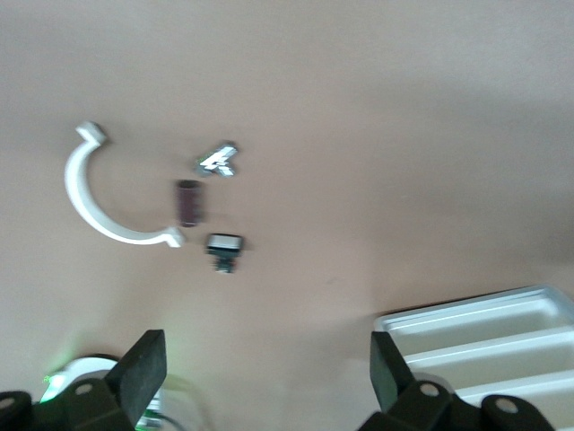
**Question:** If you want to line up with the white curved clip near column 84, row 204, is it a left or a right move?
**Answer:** Left

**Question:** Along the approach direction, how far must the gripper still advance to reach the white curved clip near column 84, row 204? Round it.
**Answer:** 32 cm

